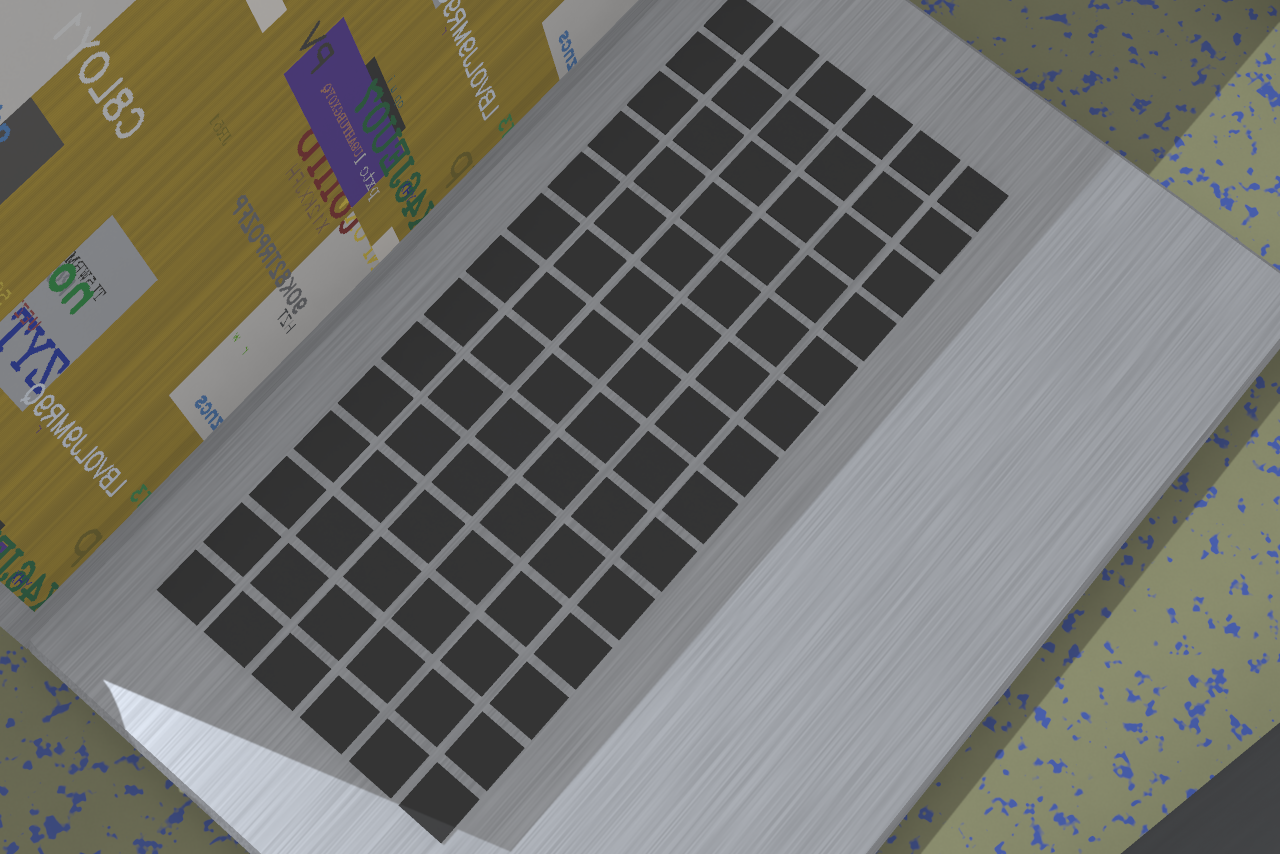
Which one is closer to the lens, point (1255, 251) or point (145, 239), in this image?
point (145, 239)
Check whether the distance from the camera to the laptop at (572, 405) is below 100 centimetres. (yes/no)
Yes.
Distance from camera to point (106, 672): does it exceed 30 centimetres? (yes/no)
Yes.
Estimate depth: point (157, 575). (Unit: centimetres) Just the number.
57.3
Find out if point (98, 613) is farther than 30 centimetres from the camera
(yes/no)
Yes.
